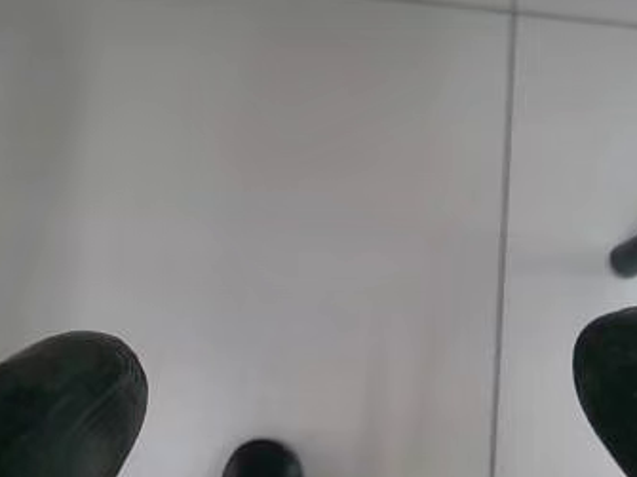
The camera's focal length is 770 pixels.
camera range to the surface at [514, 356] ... 64.3 centimetres
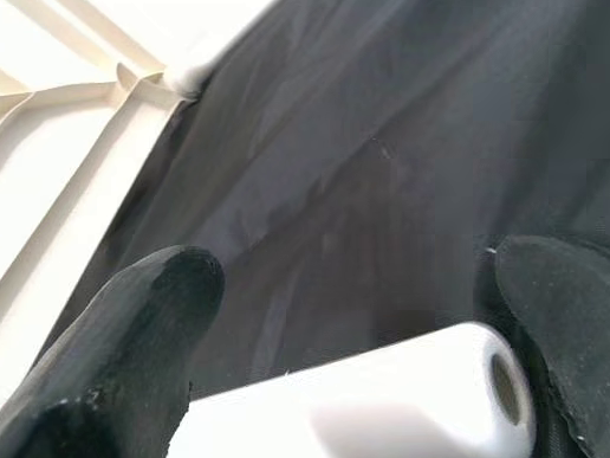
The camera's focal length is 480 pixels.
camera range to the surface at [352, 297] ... 16.2 centimetres
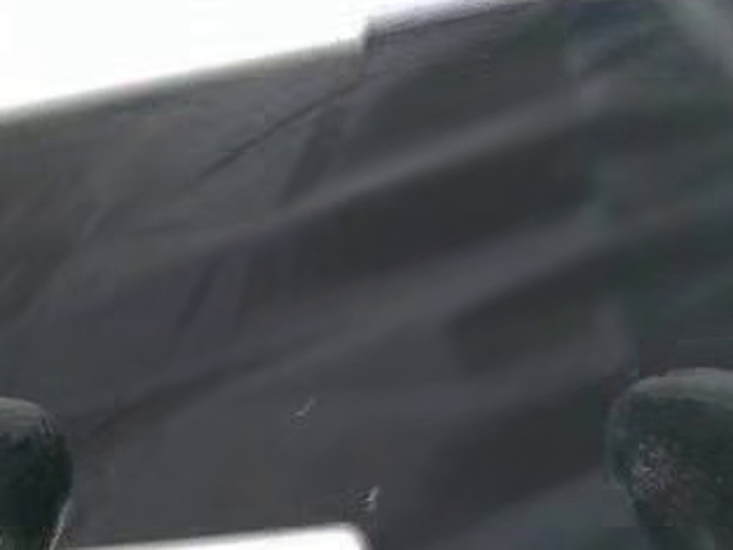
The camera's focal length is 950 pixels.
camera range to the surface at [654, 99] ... 42.7 centimetres
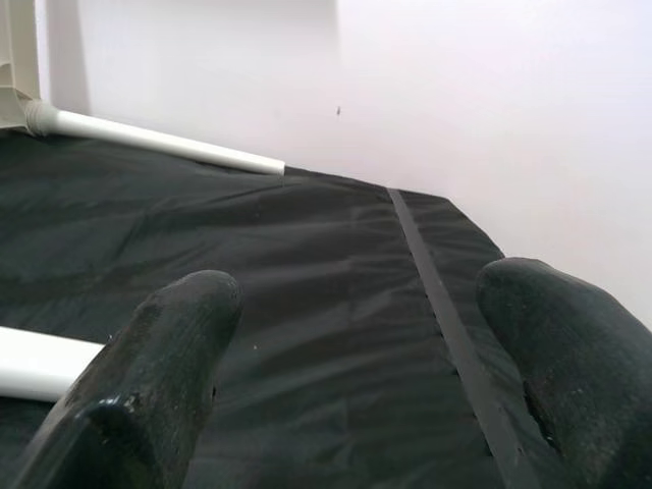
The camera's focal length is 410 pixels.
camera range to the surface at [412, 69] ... 65.1 centimetres
